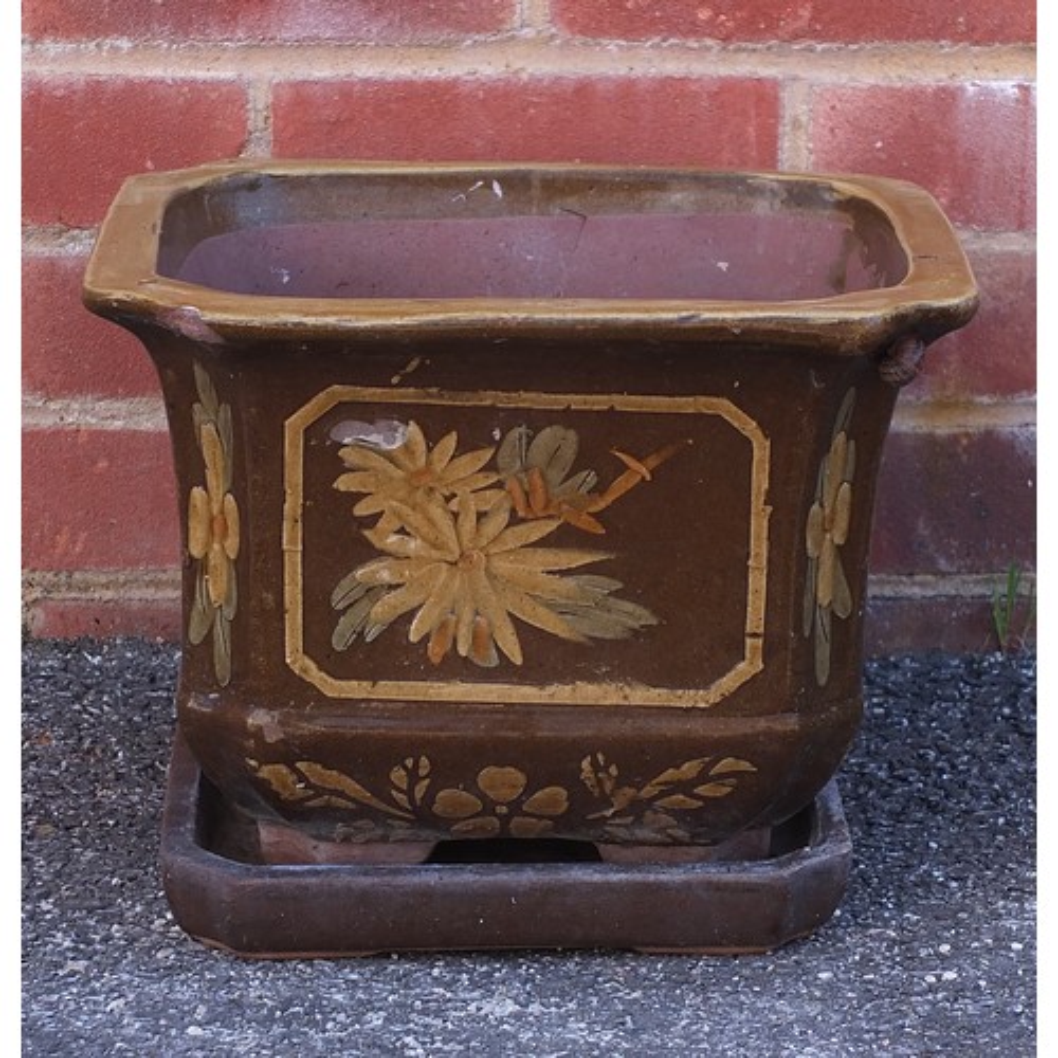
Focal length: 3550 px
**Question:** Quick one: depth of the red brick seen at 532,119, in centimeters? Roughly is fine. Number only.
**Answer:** 157

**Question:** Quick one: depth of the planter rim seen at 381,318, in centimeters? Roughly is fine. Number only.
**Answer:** 127

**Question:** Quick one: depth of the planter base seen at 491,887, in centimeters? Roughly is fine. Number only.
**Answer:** 136

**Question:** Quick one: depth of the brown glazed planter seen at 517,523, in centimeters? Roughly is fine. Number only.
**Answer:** 132

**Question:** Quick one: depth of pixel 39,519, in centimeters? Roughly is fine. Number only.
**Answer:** 162

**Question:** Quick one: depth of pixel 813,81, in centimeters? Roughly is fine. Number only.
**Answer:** 157

